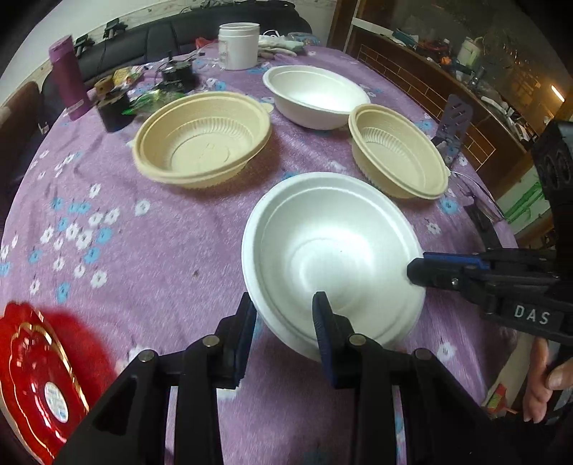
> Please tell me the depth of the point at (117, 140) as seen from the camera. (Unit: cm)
22.9
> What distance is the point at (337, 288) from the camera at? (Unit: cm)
16.2
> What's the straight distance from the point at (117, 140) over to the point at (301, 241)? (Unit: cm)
30.6
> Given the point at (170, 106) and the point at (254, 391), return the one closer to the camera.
point at (254, 391)
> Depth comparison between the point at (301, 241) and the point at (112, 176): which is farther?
point at (112, 176)
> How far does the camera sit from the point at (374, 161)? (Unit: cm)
19.0
